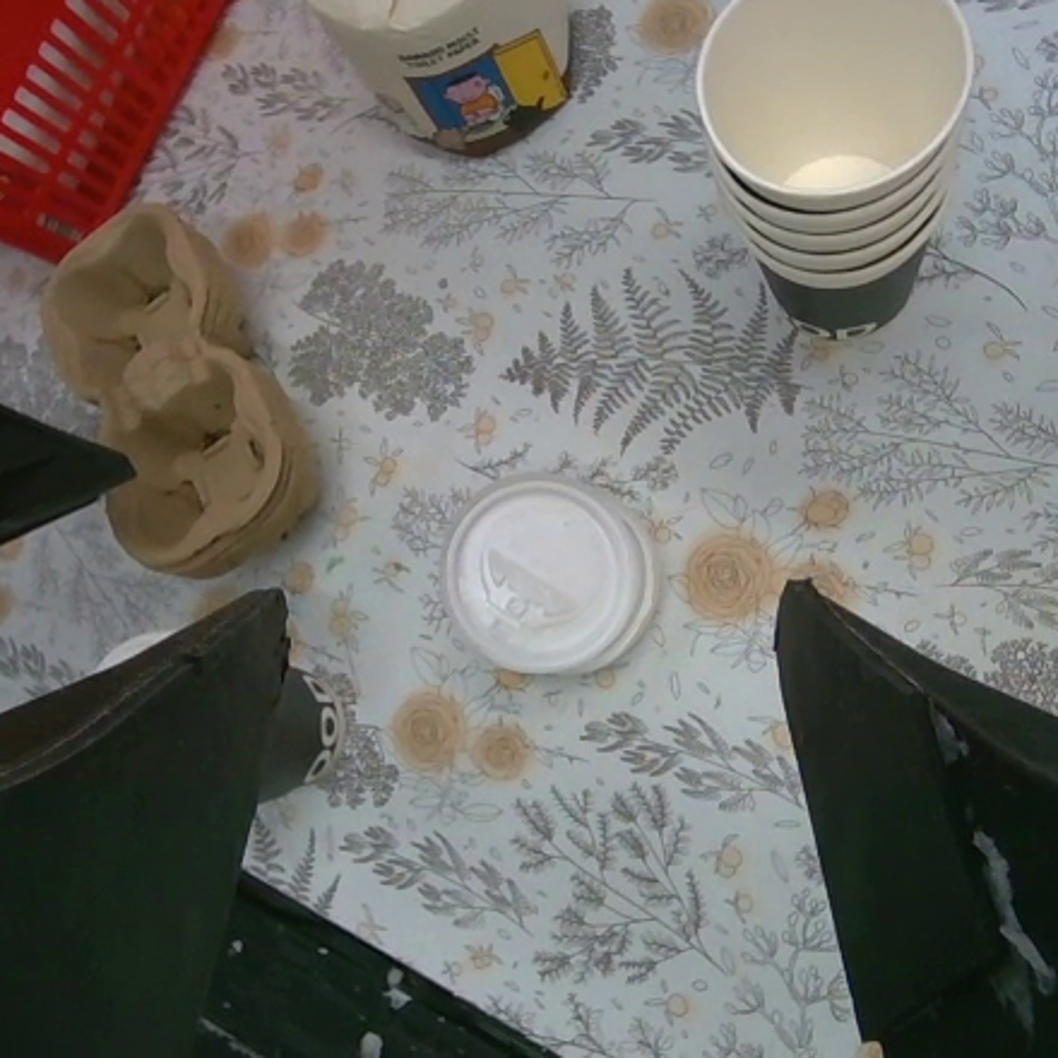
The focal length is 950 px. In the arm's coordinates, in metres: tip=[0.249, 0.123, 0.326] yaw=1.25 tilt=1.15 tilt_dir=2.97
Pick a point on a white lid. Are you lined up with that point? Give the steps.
White lid: at (551, 590)
Spot straight below the gripper: (760, 697)
Gap right in the picture ≈ -0.090 m
Gap up in the picture ≈ 0.049 m
Picture right, in the arm's axes = (cos(yaw), sin(yaw)) = (cos(1.25), sin(1.25)) = (0.315, 0.949)
Picture up, in the arm's axes = (-sin(yaw), cos(yaw)) = (-0.949, 0.315)
Move = gap right × picture right + gap up × picture up = -0.090 × (0.315, 0.949) + 0.049 × (-0.949, 0.315) = (-0.075, -0.070) m
Target = tip + move = (0.249, 0.123) + (-0.075, -0.070) = (0.174, 0.053) m
Distance to move = √((-0.075)² + (-0.070)²) = 0.103 m
Lined up (within 0.02 m)? 0.103 ≥ 0.02, so no
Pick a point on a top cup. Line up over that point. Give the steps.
Top cup: at (835, 70)
Spot straight below the gripper: (760, 697)
Gap right in the picture ≈ 0.056 m
Gap up in the picture ≈ 0.212 m
Picture right, in the arm's axes = (cos(yaw), sin(yaw)) = (cos(1.25), sin(1.25)) = (0.315, 0.949)
Picture up, in the arm's axes = (-sin(yaw), cos(yaw)) = (-0.949, 0.315)
Move = gap right × picture right + gap up × picture up = 0.056 × (0.315, 0.949) + 0.212 × (-0.949, 0.315) = (-0.184, 0.120) m
Target = tip + move = (0.249, 0.123) + (-0.184, 0.120) = (0.065, 0.243) m
Distance to move = √((-0.184)² + 0.120²) = 0.220 m
Lined up to begin with (within 0.02 m)? 0.220 ≥ 0.02, so no
